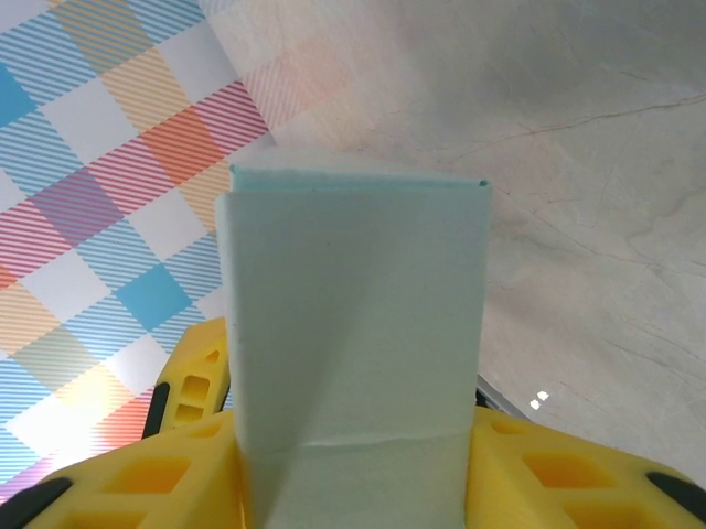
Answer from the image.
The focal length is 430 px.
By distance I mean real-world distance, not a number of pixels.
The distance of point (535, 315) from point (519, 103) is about 5 inches.
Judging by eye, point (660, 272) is 5 inches from the camera.
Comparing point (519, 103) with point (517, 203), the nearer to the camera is point (519, 103).
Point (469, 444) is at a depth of 3 inches.
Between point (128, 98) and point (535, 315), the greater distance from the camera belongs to point (128, 98).
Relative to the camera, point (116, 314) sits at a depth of 27 inches.
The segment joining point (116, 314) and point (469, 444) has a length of 28 inches.
